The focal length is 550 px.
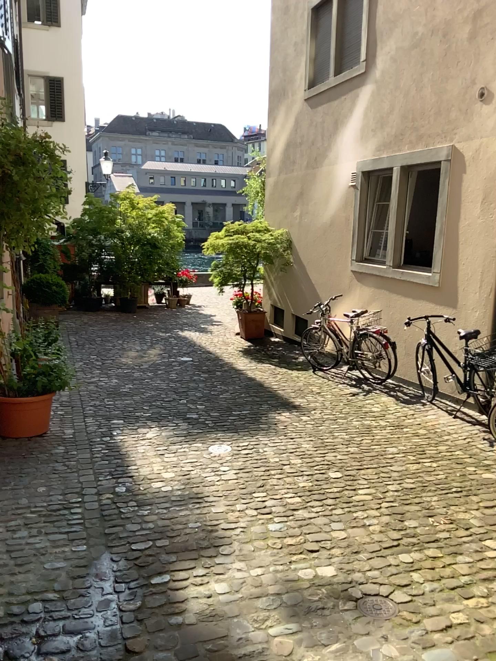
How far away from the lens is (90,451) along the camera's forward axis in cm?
433

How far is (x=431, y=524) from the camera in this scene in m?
3.31

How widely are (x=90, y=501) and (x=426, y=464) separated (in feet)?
8.15

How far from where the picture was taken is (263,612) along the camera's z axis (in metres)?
2.49

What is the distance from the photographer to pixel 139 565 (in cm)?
282

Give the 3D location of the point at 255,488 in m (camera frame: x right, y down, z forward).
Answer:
(0.05, 1.10, 3.78)

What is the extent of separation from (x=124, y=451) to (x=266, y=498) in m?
1.33

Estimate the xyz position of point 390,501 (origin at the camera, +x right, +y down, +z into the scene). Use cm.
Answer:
(93, 113, 361)

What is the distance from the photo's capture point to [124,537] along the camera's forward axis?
309cm

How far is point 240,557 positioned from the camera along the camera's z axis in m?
2.91

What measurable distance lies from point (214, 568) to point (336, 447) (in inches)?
79.3

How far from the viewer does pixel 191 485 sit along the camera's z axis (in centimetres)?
380

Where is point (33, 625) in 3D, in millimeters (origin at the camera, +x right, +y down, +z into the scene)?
(-921, 1267, 2352)

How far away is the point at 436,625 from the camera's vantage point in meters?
2.40

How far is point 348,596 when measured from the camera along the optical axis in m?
2.61
